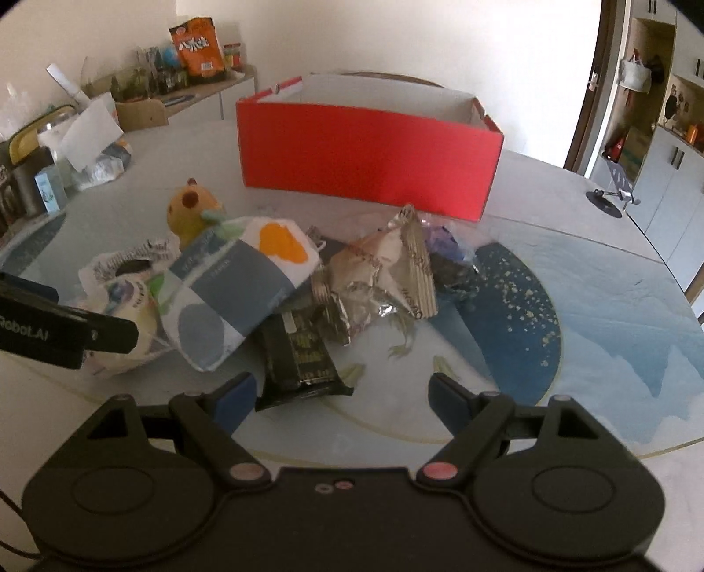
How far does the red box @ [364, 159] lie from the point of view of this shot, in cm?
I'd estimate 31.2 cm.

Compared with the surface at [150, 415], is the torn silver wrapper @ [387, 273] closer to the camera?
No.

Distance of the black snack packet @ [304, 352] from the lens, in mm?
About 181 mm from the camera.

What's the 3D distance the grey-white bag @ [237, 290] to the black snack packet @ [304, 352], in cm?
Roughly 5.4 cm.

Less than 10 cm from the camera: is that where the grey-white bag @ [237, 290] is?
No.

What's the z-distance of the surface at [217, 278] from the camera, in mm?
Depth: 188 mm.

